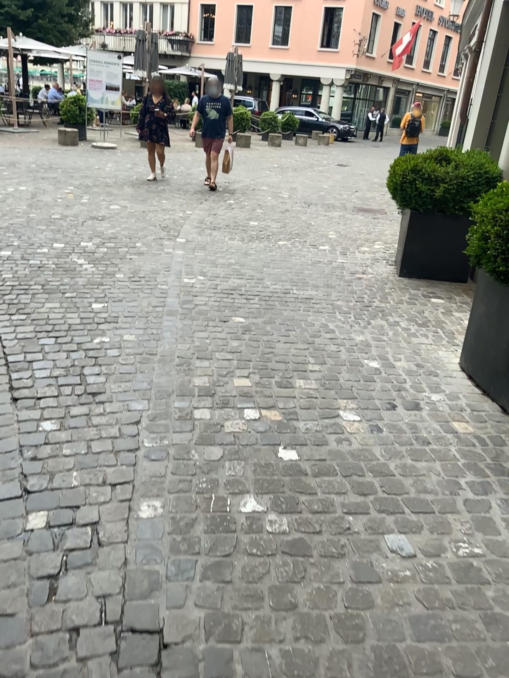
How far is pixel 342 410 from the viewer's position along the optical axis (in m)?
2.69

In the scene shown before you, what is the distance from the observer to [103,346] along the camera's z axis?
3160 mm

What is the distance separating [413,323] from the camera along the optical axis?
12.9 feet

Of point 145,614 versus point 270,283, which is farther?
point 270,283

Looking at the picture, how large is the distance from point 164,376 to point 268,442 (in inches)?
30.5

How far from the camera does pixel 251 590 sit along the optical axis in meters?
1.61

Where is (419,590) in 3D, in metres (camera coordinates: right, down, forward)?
(0.48, 0.76, 1.66)

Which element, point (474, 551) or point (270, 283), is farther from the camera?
point (270, 283)

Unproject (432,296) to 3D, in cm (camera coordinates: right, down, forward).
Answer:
(145, -28, 458)

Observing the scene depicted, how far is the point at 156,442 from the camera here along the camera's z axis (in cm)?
231

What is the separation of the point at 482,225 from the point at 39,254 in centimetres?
349

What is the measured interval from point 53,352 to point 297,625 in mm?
2061

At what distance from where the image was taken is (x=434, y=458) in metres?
2.35

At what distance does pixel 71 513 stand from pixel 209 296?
96.5 inches

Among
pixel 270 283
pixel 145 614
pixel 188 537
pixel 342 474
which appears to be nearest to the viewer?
pixel 145 614

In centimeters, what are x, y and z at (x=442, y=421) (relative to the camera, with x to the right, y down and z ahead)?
(89, 42, 265)

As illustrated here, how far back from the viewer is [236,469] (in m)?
2.17

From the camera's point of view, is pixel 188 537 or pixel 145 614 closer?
pixel 145 614

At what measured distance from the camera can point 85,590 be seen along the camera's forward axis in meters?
1.57

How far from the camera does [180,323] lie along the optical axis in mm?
3598

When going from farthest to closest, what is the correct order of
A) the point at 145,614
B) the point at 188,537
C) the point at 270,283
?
the point at 270,283
the point at 188,537
the point at 145,614

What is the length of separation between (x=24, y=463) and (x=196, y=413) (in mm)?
759

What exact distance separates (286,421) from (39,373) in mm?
1254
